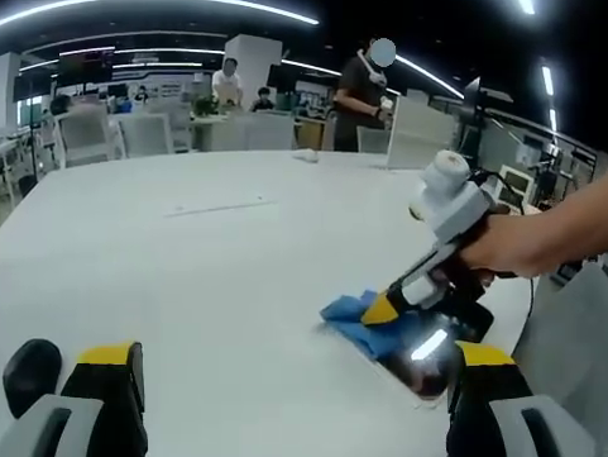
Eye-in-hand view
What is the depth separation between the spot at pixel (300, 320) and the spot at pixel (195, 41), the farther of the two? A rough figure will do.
Roughly 3.7 m
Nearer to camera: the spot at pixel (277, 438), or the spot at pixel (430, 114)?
The spot at pixel (277, 438)
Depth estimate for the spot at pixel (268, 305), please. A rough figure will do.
Roughly 0.4 m
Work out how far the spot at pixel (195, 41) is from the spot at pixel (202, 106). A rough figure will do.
Roughly 2.3 m
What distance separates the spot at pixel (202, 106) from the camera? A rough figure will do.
Roughly 3.2 m
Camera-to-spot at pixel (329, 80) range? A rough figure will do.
Roughly 5.2 m
